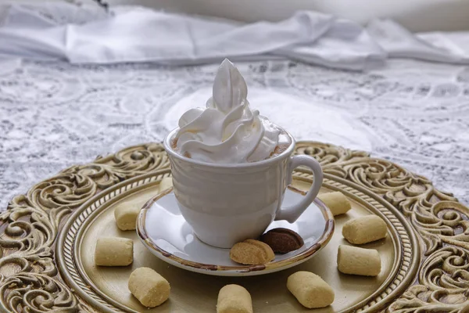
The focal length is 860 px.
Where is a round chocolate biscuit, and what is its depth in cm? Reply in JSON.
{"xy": [282, 240], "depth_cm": 62.3}
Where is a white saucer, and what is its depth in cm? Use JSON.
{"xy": [218, 260], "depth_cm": 61.8}
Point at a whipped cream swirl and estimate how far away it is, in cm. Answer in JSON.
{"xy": [227, 125], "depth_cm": 61.8}
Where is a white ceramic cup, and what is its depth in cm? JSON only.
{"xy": [237, 194], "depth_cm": 60.9}
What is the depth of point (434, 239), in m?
0.66
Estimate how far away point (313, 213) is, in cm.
67.8
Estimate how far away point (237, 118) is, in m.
0.62
